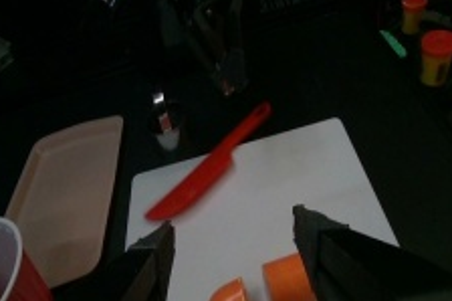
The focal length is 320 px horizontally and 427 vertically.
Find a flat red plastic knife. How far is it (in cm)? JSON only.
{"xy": [208, 164], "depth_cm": 38.5}
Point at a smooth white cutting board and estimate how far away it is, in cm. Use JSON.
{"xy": [354, 180], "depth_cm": 34.0}
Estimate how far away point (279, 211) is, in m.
0.337
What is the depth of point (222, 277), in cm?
30.5
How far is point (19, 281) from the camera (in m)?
0.222
